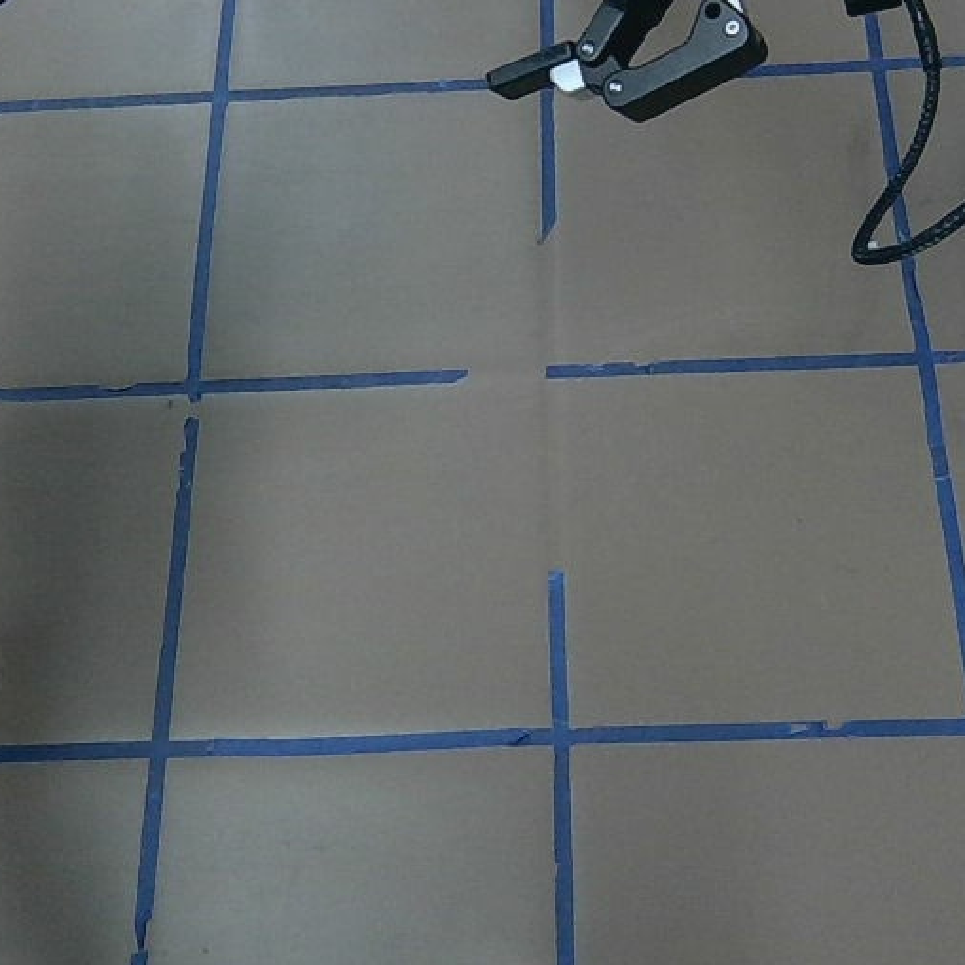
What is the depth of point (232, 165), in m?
0.970
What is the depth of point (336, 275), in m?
0.925
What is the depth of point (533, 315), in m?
0.905
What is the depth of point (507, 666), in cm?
80.4
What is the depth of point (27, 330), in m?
0.920
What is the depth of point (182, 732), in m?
0.797
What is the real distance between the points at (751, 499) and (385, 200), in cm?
33.6
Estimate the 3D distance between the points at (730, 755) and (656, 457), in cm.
19.2
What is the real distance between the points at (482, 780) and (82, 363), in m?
0.394
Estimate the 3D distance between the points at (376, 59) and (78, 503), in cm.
39.2
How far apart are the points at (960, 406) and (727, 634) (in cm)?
21.8
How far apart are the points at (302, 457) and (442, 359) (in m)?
0.115
